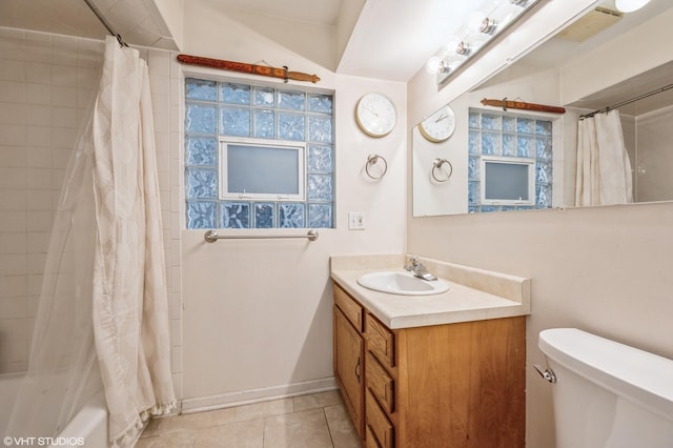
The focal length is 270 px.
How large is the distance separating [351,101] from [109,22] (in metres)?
1.32

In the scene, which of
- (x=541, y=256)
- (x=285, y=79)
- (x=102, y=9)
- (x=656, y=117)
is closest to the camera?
(x=656, y=117)

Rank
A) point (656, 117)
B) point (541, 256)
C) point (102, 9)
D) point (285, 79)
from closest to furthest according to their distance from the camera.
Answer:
1. point (656, 117)
2. point (541, 256)
3. point (102, 9)
4. point (285, 79)

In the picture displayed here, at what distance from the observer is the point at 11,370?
1.32m

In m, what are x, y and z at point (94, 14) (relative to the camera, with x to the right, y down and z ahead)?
(-1.11, -0.96, 1.23)

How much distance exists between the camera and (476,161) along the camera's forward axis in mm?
1280

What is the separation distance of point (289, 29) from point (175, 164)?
1.11m

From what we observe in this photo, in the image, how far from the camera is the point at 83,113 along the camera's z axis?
1.30m

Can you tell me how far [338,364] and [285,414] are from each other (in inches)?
15.9

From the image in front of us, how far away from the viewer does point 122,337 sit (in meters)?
1.20

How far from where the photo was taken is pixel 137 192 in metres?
1.33

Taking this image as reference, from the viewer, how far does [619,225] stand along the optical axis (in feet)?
2.51

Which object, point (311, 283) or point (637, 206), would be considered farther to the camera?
point (311, 283)

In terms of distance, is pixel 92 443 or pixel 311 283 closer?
pixel 92 443

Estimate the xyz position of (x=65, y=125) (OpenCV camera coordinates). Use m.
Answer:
(-1.35, -0.49, 1.33)

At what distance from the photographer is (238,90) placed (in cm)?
174

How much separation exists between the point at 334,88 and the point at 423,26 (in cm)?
63

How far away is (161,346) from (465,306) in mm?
1497

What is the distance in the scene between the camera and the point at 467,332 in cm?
96

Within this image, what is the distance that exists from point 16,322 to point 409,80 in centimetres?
262

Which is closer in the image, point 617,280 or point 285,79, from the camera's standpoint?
point 617,280

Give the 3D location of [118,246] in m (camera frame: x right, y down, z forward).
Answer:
(-0.97, 0.10, 1.19)

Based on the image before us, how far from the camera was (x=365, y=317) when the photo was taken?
1185mm
